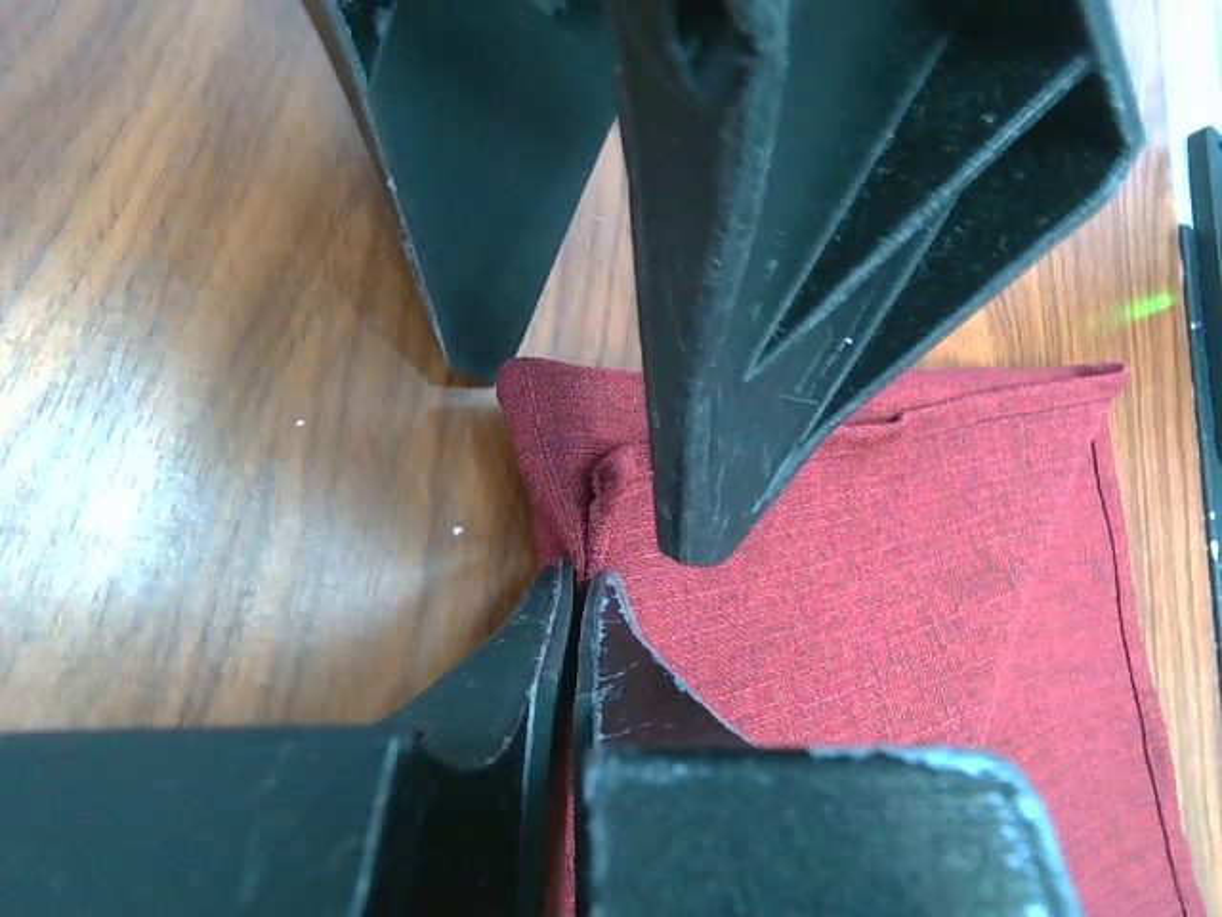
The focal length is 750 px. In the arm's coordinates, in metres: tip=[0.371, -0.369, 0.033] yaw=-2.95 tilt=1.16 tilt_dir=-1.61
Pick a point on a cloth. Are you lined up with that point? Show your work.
Cloth: at (930, 593)
Spot straight below the gripper: (582, 587)
Error right in the image ≈ 0.122 m
Error up in the image ≈ 0.006 m
Image right, in the arm's axes = (cos(yaw), sin(yaw)) = (cos(-2.95), sin(-2.95)) = (-0.982, -0.190)
Image up, in the arm's axes = (-sin(yaw), cos(yaw)) = (0.190, -0.982)
Move = error right · image right + error up · image up = 0.122 · (-0.982, -0.190) + 0.006 · (0.190, -0.982) = (-0.119, -0.029) m
New position = tip + move = (0.371, -0.369) + (-0.119, -0.029) = (0.252, -0.398) m
Distance to move = √((-0.119)² + (-0.029)²) = 0.122 m
Lined up (within 0.02 m)? 0.122 ≥ 0.02, so no
